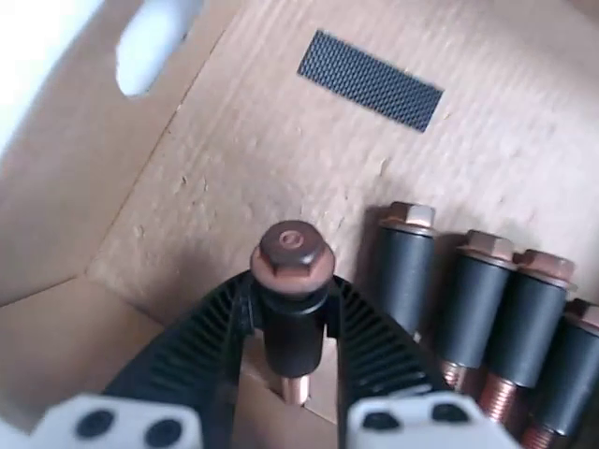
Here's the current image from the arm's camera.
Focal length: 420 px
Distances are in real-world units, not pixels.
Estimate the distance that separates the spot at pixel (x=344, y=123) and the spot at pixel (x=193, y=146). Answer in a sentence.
Measured point to point, the spot at pixel (x=344, y=123) and the spot at pixel (x=193, y=146) are 5.2 centimetres apart.
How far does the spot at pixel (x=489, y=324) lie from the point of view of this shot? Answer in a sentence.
The depth of the spot at pixel (x=489, y=324) is 13.9 centimetres.
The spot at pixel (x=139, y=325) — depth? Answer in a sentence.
As far as I can tell, the spot at pixel (x=139, y=325) is 13.7 centimetres from the camera.
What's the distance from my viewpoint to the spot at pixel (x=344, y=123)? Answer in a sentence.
The spot at pixel (x=344, y=123) lies at roughly 14.6 centimetres from the camera.
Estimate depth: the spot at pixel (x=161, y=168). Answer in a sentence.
The spot at pixel (x=161, y=168) appears at a camera distance of 14.2 centimetres.
